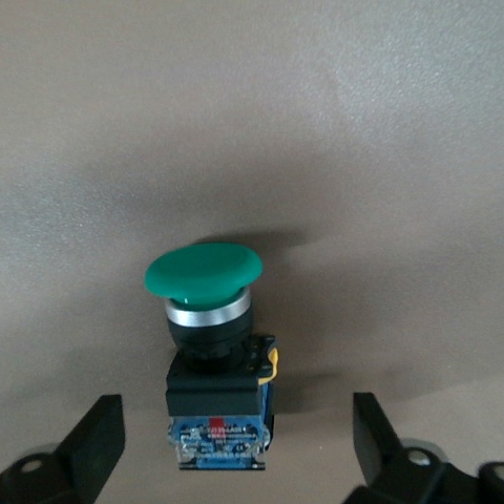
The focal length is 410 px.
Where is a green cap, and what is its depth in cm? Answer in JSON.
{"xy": [203, 275], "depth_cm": 13.7}
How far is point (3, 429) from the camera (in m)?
0.188
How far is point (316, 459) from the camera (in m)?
0.180
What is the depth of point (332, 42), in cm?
13.2
